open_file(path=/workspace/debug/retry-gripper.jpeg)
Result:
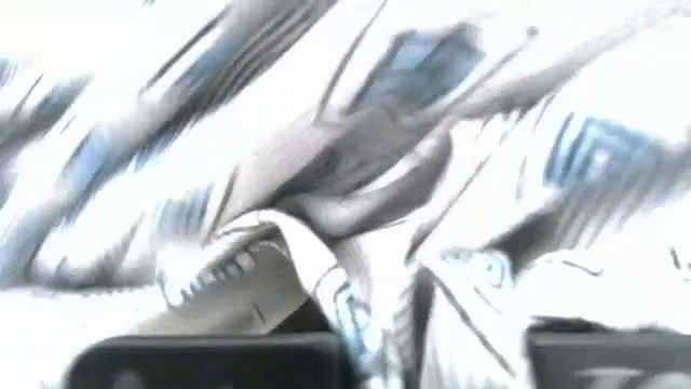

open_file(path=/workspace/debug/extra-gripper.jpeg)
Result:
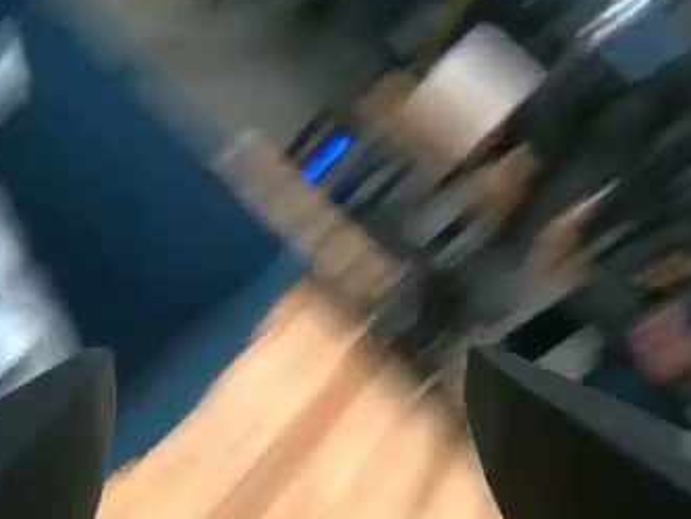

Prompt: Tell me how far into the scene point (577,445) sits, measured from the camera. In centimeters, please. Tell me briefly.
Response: Looks like 8.2 cm.

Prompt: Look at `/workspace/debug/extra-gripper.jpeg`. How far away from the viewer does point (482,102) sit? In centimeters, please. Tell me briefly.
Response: Roughly 228.1 cm from the viewpoint.

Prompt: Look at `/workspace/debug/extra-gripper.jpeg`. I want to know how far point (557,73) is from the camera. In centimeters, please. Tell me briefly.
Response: The depth is 248.7 cm.

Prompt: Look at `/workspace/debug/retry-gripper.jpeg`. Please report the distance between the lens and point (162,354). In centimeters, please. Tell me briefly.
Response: Roughly 3.5 cm.

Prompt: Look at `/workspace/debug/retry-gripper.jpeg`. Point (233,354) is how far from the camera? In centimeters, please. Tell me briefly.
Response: About 3.5 cm.

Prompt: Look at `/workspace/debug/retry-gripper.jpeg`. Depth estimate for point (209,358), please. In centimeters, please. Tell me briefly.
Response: The camera is 3.5 cm from point (209,358).

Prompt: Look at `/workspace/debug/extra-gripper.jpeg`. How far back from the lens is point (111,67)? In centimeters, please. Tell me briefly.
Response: I'd say 38.4 cm.

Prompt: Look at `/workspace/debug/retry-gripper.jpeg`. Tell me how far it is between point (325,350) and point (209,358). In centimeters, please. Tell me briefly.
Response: Straight line: 1.2 cm.

